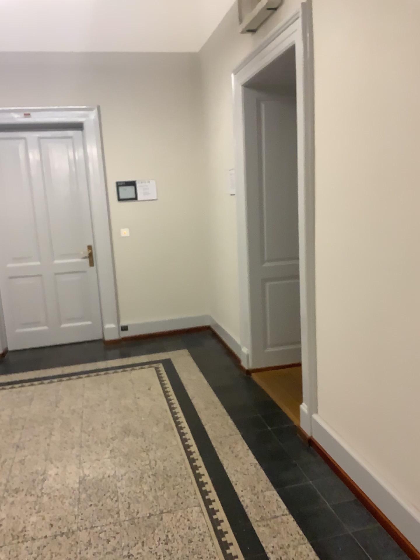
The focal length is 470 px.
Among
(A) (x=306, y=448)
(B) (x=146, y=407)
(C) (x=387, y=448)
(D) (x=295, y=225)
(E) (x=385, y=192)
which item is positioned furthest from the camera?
(D) (x=295, y=225)

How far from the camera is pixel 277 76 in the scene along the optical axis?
3496mm

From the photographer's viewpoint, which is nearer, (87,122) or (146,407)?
(146,407)

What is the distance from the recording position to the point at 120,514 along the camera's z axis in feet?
7.61

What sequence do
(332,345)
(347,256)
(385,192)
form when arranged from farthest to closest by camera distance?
(332,345) → (347,256) → (385,192)

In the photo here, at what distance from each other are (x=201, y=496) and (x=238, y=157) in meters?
2.44

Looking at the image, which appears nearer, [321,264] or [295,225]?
[321,264]

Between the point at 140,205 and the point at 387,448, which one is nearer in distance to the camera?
the point at 387,448

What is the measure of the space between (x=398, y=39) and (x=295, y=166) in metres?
1.93

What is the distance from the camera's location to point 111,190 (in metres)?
4.89

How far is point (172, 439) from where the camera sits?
9.78 feet

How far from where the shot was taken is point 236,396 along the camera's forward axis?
3.59 meters

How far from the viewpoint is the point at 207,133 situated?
4.68m

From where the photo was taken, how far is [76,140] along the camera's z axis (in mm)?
4934

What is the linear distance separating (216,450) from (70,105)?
3718 millimetres

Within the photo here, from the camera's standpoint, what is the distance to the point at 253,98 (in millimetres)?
3613

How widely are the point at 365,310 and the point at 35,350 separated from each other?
3817mm

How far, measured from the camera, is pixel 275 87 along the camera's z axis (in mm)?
3627

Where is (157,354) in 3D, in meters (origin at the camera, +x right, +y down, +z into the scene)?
(-0.51, 0.80, 4.66)

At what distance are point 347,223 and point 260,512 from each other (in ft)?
4.79

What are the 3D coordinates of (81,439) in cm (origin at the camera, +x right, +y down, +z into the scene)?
(-83, 107, 304)

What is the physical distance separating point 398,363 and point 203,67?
379 centimetres

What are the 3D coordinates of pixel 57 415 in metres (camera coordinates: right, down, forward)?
(-1.10, 1.03, 3.40)
